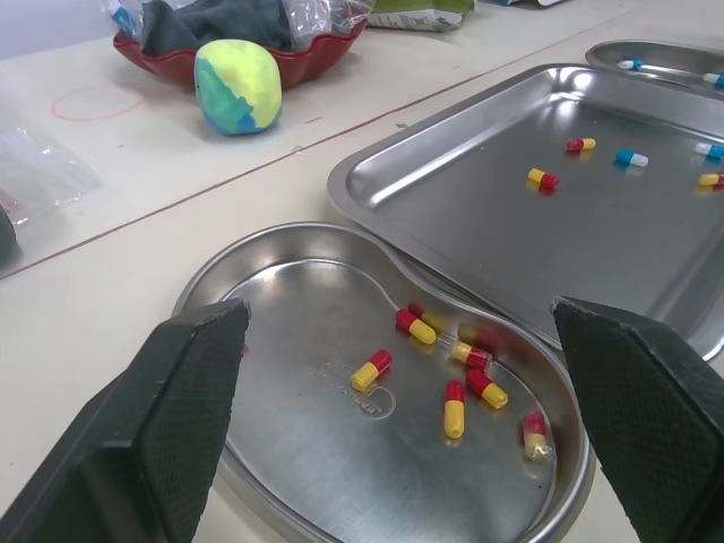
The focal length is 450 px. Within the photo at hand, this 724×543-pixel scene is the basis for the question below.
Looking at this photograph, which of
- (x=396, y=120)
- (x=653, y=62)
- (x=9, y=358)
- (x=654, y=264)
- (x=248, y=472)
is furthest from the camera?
(x=653, y=62)

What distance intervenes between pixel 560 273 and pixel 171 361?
0.21m

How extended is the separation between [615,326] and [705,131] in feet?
1.20

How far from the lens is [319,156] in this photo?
0.33 m

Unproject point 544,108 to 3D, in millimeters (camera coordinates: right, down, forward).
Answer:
(156, -144, 386)

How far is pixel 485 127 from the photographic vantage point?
1.140 feet

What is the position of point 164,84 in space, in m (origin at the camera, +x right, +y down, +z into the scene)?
(-0.200, -0.188, 0.437)

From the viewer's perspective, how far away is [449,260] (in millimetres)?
212

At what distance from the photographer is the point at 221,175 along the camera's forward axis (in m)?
0.31

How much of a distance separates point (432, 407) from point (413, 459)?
23mm

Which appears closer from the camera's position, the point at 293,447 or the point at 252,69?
the point at 293,447

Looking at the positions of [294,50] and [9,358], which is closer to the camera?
[9,358]

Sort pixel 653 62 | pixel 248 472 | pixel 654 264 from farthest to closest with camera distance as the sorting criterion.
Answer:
pixel 653 62, pixel 654 264, pixel 248 472

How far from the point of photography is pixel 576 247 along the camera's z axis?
250mm

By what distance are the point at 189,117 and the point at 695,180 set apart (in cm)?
39.1

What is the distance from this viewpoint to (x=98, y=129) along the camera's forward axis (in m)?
0.37

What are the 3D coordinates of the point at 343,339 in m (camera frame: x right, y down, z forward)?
(-0.010, 0.030, 0.204)

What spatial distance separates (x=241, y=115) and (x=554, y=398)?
0.28 meters

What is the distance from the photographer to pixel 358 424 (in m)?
0.17

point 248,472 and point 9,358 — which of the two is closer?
point 248,472

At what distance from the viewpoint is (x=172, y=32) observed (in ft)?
1.17

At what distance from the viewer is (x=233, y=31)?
1.228 ft

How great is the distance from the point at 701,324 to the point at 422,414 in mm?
123
